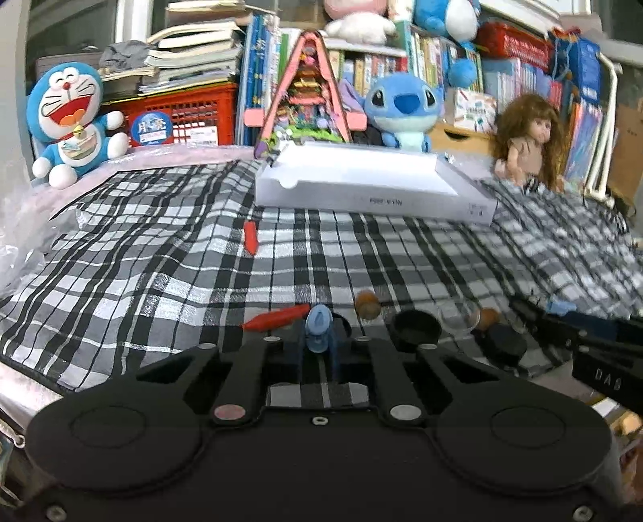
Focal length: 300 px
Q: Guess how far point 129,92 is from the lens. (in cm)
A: 48.4 centimetres.
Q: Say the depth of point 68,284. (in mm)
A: 193 millimetres.
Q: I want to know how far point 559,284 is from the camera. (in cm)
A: 24.5 centimetres.
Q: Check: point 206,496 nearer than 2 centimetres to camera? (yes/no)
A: No.
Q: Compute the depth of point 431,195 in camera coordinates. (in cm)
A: 32.8 centimetres.
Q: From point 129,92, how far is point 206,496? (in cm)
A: 71.1 centimetres.
